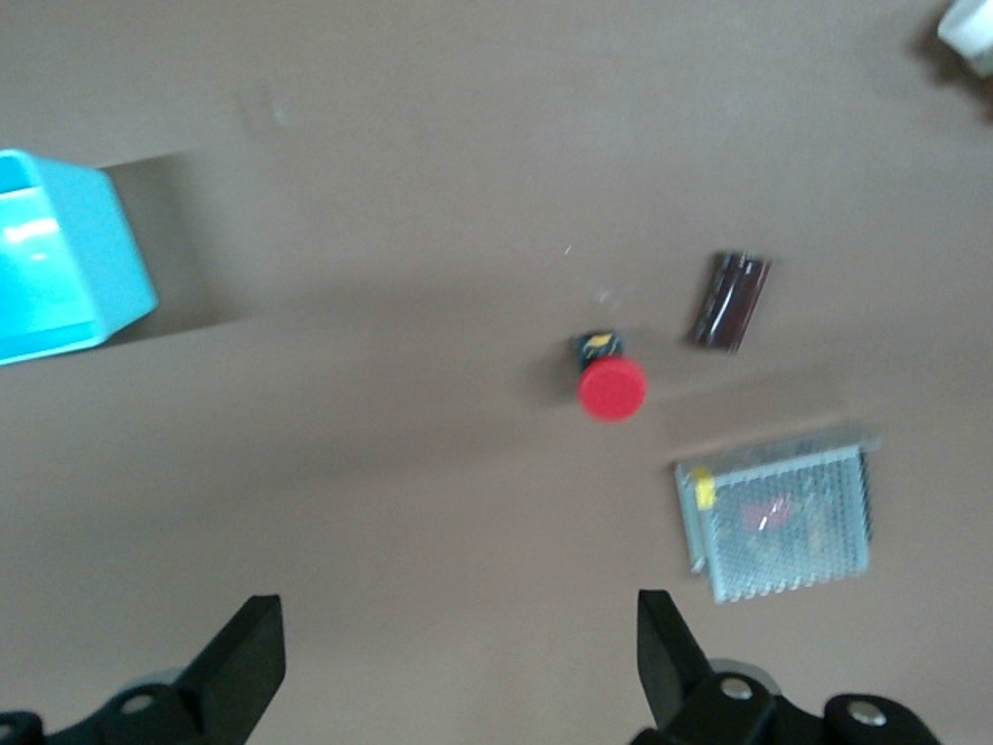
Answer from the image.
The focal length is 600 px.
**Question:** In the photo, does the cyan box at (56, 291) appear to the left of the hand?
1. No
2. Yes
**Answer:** 2

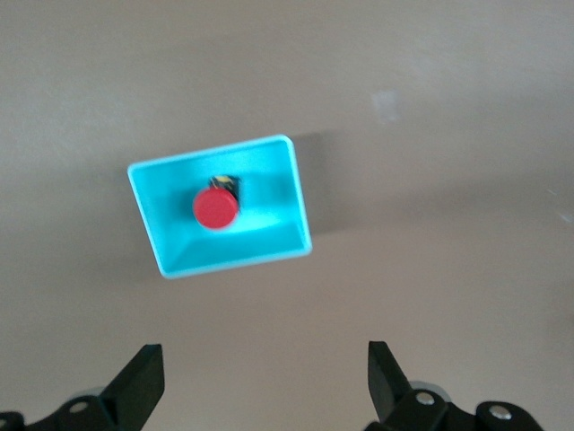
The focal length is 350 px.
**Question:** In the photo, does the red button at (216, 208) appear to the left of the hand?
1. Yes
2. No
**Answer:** 1

